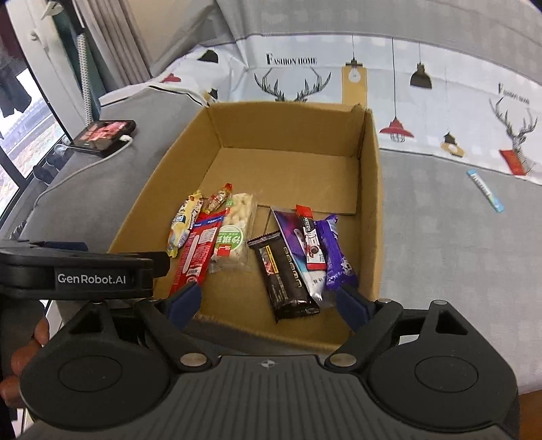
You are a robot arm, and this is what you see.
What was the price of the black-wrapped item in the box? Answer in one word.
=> Unknown
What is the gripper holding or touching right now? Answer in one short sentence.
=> The gripper does not appear to be holding anything.
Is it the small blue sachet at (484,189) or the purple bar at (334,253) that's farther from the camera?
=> The small blue sachet
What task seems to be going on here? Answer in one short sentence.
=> Small wrapped packets seem to be getting sorted into or picked from a divided box.
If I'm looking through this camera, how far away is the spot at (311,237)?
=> 315mm
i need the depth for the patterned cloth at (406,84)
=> 454mm
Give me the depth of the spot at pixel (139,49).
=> 732mm
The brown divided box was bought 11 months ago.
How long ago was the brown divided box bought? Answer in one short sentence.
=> The brown divided box was bought 11 months ago.
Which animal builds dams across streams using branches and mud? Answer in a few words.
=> The beaver
